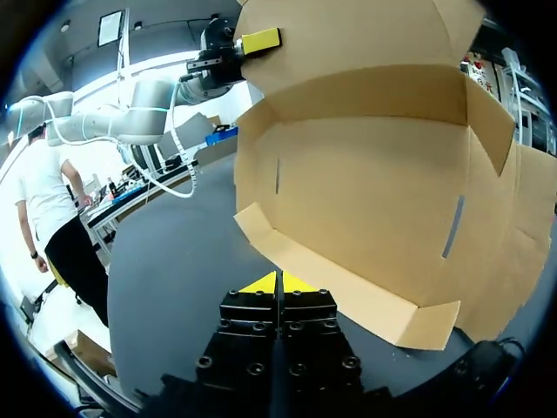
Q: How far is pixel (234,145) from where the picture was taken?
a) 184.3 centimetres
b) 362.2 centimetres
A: a
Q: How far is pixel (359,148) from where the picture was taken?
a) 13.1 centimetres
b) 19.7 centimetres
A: a
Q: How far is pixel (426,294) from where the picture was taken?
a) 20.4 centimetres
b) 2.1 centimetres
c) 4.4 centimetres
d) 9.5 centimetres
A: d
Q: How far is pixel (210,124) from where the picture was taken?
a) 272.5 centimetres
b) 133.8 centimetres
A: a
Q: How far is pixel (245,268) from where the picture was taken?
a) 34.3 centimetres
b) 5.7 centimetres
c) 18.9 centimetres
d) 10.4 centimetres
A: c
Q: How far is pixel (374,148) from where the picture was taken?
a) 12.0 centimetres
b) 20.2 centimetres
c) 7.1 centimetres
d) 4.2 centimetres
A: a
